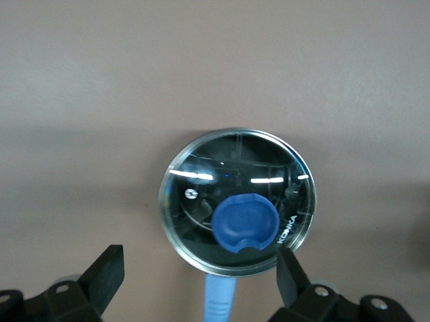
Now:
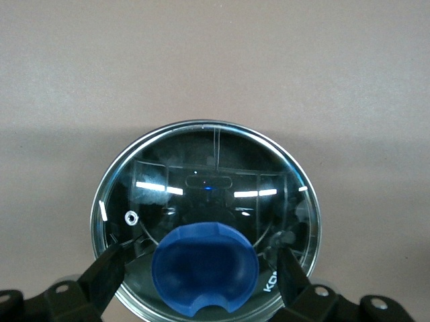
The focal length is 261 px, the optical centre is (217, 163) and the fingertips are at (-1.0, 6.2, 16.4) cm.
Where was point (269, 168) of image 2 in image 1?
[276, 161]
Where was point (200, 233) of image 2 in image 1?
[244, 200]
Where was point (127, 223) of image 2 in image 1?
[187, 197]
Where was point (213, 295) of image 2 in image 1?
[249, 240]
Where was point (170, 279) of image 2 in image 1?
[224, 229]
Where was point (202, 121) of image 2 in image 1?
[231, 129]
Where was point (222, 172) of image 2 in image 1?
[242, 164]
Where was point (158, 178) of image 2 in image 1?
[207, 167]
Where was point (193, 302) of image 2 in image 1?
[237, 244]
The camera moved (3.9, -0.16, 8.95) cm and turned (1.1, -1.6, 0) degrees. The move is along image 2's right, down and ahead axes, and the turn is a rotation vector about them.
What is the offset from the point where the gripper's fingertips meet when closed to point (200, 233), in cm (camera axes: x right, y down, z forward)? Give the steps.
Match in image 1: (244, 200)
Lens distortion: small
Corrected for the turn = (244, 200) rotated by (-1.1, 1.6, 0) degrees = (251, 205)
Disparity in x = 251 − 200 = 51 px
Pixels from centre = 251 − 217 = 34 px
Depth = (focal length × move right − pixels from centre × move ahead) / disparity = (261 × 3.9 − 34 × 8.95) / 51 = (1017.9 − 304.3) / 51 = 713.6 / 51 = 14.0 cm
Right of the camera = (x − centre x) × depth / focal length = (200 − 217) × 14.0 / 261 = -0.9 cm
Down from the camera = (y − centre y) × depth / focal length = (233 − 163) × 14.0 / 261 = 3.8 cm
From the fingertips = (right, down, depth) − fingertips = (-0.9, 3.8, 14.0) − (-1.0, 6.2, 16.4) = (0.1, -2.4, -2.4) cm
Between the fingers? no
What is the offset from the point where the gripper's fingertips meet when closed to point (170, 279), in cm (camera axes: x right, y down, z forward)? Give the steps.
Match in image 1: (224, 229)
Lens distortion: small
Corrected for the turn = (224, 229) rotated by (-1.1, 1.6, 0) degrees = (231, 234)
Disparity in x = 231 − 170 = 61 px
Pixels from centre = 231 − 217 = 14 px
Depth = (focal length × move right − pixels from centre × move ahead) / disparity = (261 × 3.9 − 14 × 8.95) / 61 = (1017.9 − 125.3) / 61 = 892.6 / 61 = 14.6 cm
Right of the camera = (x − centre x) × depth / focal length = (170 − 217) × 14.6 / 261 = -2.6 cm
Down from the camera = (y − centre y) × depth / focal length = (279 − 163) × 14.6 / 261 = 6.5 cm
From the fingertips = (right, down, depth) − fingertips = (-2.6, 6.5, 14.6) − (-1.0, 6.2, 16.4) = (-1.6, 0.3, -1.8) cm
Between the fingers? yes
